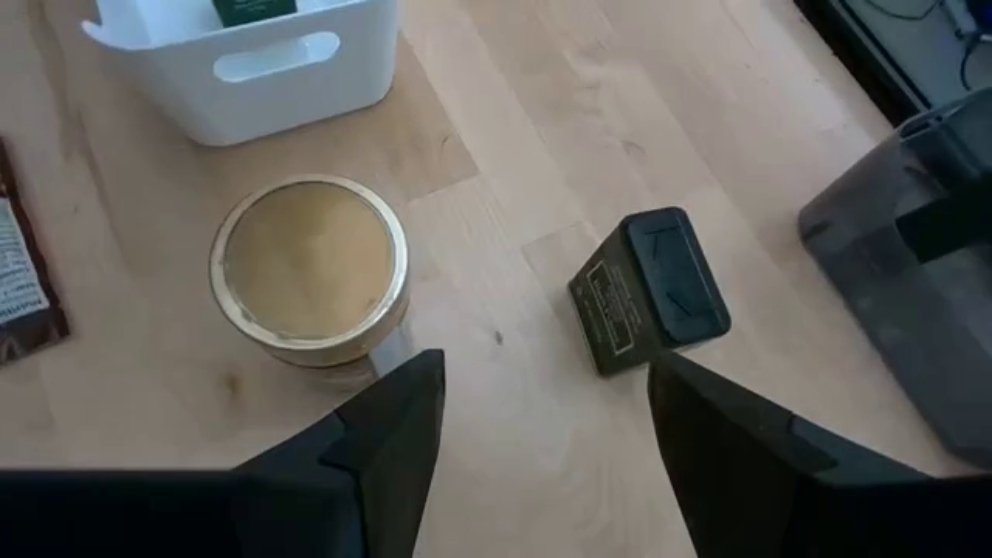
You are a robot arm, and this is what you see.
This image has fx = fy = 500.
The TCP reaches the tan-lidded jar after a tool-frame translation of 7 centimetres left, 1 centimetre up and 5 centimetres forward.
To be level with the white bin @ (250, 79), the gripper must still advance 16 centimetres.
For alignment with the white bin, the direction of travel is left.
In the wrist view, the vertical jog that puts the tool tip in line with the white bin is 6 centimetres up.
